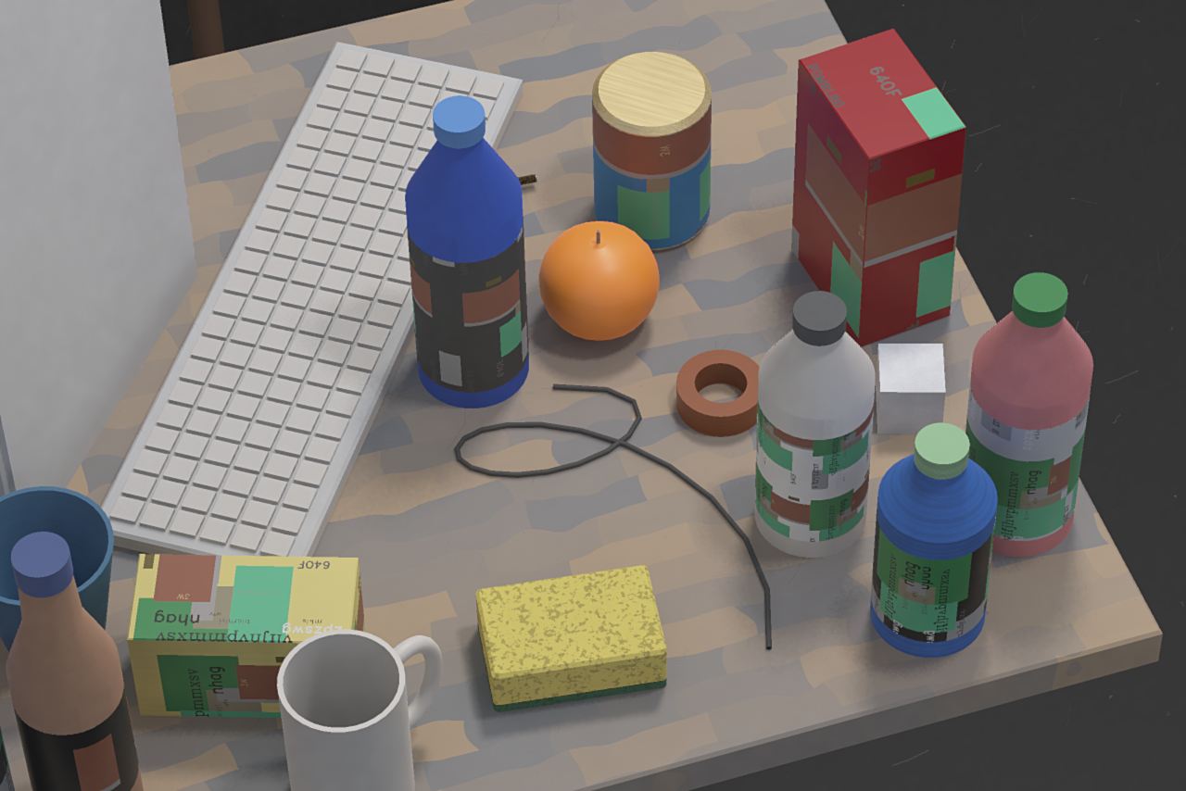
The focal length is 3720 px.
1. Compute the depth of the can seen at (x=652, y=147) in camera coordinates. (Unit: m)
2.28 metres
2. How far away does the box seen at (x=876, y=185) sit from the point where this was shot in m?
2.19 metres
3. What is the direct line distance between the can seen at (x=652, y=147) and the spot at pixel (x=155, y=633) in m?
0.45 metres
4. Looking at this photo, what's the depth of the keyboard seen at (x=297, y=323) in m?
2.30 metres
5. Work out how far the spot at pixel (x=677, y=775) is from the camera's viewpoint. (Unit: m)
2.10 metres
